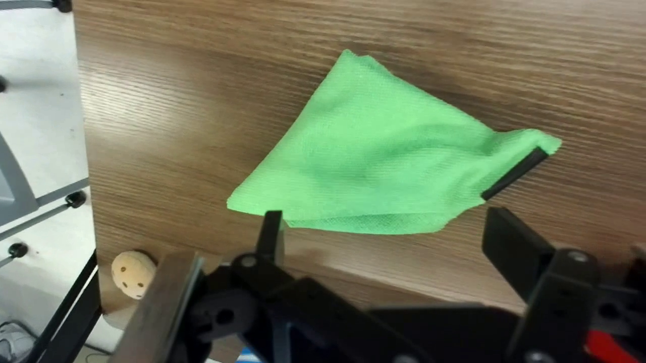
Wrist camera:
Is it the spot at (295, 145) or the spot at (361, 260) that's closer to the camera?
Answer: spot at (295, 145)
depth from camera for the spot at (617, 165)
Answer in cm. Just the number.
Answer: 25.5
which one is more distant the spot at (309, 40) or the spot at (136, 301)
Answer: spot at (136, 301)
From the camera, how far is the spot at (587, 231)? Answer in cm. Just the number.
Answer: 27.4
Checking: how far is the spot at (136, 301) from the spot at (295, 145)? Answer in cm. Just the number.
Answer: 28.8
From where this photo was taken, how far away is the spot at (154, 288)? Answer in cm. Just the number.
Answer: 10.0
